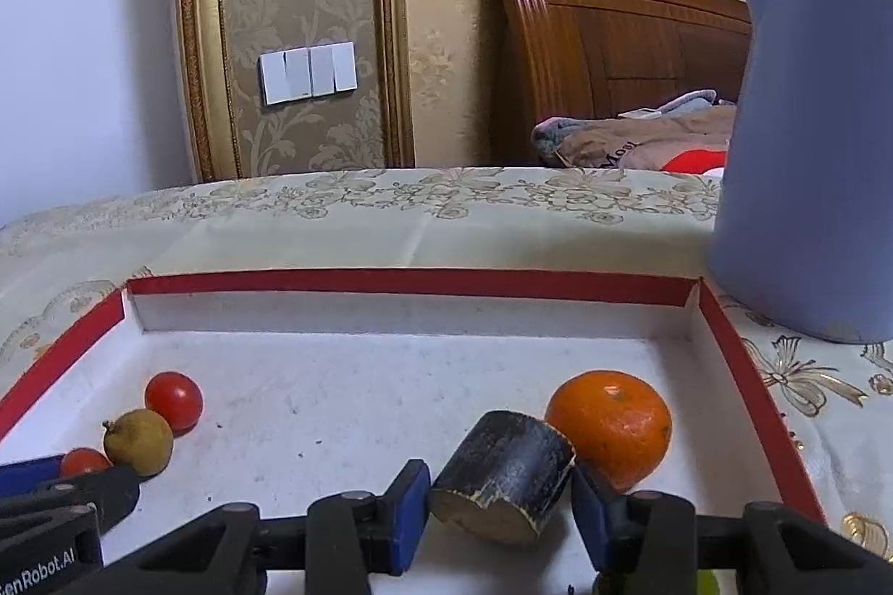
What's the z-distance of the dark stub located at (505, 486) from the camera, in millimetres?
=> 129 mm.
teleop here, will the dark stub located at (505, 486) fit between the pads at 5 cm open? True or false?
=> true
